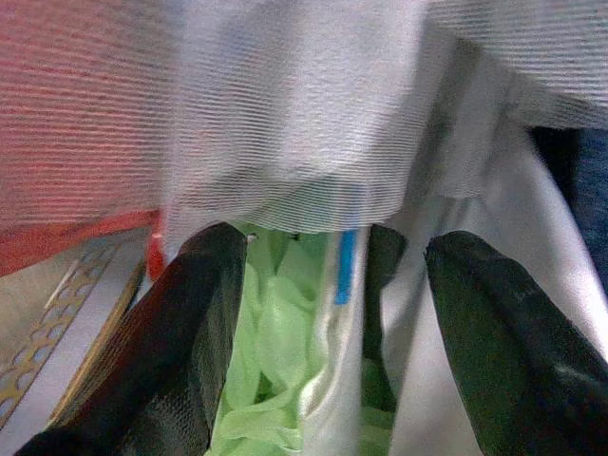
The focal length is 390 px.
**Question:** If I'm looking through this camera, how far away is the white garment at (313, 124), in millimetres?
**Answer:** 87

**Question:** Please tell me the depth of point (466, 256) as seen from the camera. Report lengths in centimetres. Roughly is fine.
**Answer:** 8

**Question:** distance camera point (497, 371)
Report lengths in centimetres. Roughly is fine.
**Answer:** 7

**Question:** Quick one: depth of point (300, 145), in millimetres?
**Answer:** 89

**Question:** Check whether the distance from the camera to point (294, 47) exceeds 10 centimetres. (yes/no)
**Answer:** No.

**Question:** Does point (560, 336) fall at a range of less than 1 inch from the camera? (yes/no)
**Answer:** No.

